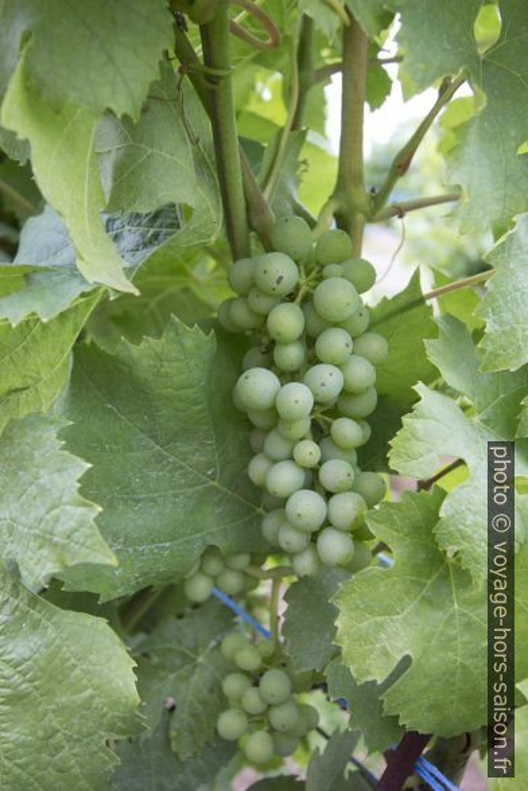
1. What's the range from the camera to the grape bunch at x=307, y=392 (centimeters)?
45.0 cm
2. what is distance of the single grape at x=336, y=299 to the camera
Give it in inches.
17.8 in
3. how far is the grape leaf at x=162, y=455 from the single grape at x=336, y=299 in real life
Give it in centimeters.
8.2 cm
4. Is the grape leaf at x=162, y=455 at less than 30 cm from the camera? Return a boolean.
false
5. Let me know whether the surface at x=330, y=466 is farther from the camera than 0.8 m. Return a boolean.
false
